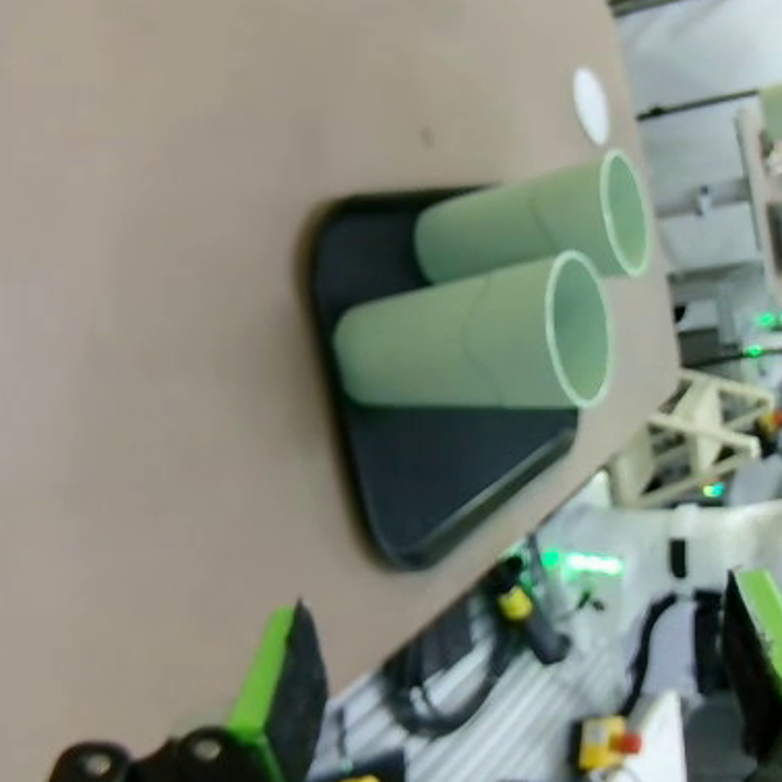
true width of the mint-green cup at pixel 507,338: 0.07 metres
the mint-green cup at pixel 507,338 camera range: 0.39 metres
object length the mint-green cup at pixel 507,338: 0.17 metres
